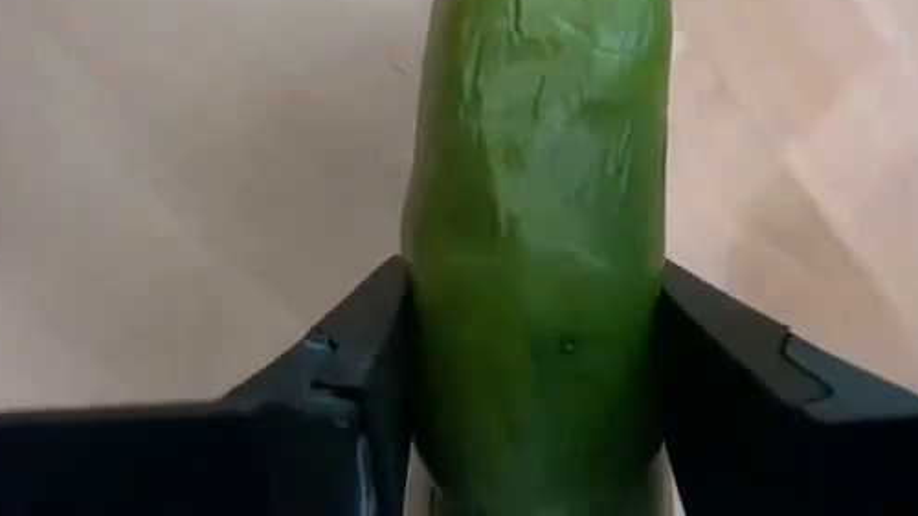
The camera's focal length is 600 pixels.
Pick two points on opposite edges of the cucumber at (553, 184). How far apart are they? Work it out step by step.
True size ≈ 3.9 cm
Edge pixels: (409, 180), (661, 188)
Size in the image = sqrt((661 - 409)^2 + (188 - 180)^2) = 252 px
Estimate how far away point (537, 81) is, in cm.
8.2
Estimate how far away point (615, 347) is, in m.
0.086
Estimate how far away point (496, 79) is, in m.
0.081
